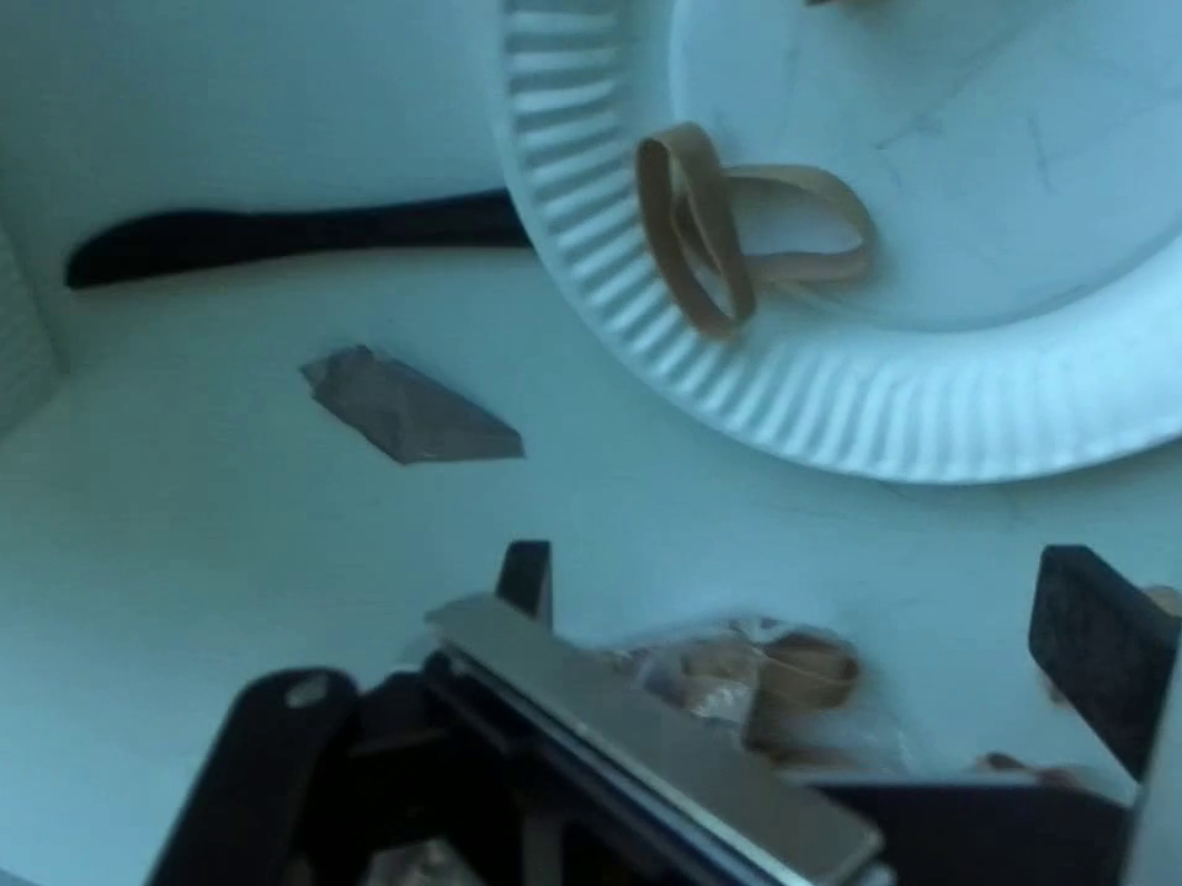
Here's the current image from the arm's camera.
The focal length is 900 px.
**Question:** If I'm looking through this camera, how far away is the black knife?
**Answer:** Its depth is about 263 millimeters.

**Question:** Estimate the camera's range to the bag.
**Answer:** The bag sits about 307 millimeters away.

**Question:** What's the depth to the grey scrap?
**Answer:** It's about 297 millimeters away.

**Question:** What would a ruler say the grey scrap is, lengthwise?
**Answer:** around 65 millimeters

